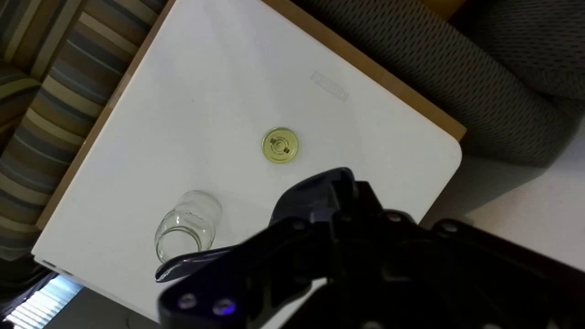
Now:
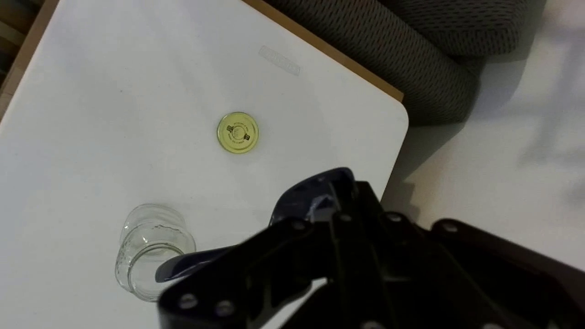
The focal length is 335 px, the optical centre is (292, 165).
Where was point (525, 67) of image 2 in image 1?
out of view
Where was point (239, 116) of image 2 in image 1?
[283, 131]
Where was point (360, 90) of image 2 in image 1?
[409, 121]
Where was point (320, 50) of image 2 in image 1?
[374, 79]
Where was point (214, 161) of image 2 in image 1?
[256, 165]
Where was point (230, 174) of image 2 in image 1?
[267, 179]
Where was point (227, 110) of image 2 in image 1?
[273, 126]
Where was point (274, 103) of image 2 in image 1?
[317, 123]
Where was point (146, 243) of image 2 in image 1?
[176, 224]
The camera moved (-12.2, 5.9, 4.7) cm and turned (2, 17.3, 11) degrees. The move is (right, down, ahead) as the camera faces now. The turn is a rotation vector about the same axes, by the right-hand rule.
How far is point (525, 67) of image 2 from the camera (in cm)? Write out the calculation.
In image 1: out of view, so can't triangulate
Depth by eye ~ 78.9 cm
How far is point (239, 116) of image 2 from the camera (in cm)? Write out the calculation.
In image 1: (283, 131)
Lens distortion: small
Corrected for the turn = (283, 131) rotated by (-2, -17.3, -11) degrees = (173, 154)
Shift in x = 173 - 239 = -66 px
Pixels from centre = 173 - 292 = -119 px
Depth = (focal length * move right - pixels from centre * move ahead) / shift = (335 * (-12.2) - (-119) * 4.7) / (-66) = (-4087 - (-559.3)) / (-66) = -3527.7 / (-66) = 53.4 cm
